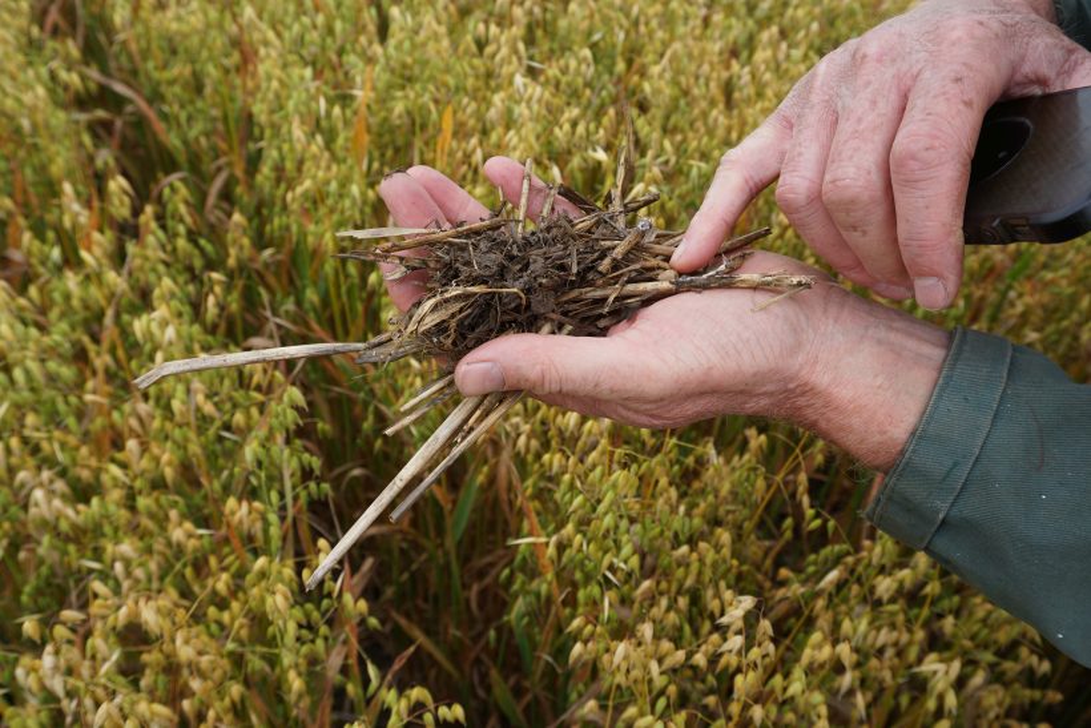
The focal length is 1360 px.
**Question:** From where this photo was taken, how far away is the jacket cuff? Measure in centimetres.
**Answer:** 48.4

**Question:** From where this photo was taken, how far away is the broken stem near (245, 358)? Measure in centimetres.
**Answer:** 49.0

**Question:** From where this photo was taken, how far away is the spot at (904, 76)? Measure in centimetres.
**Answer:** 48.1

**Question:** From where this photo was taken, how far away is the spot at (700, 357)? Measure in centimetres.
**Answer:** 48.9

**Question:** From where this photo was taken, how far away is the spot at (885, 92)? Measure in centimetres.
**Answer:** 48.2

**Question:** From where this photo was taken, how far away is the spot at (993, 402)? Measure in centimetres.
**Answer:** 48.4

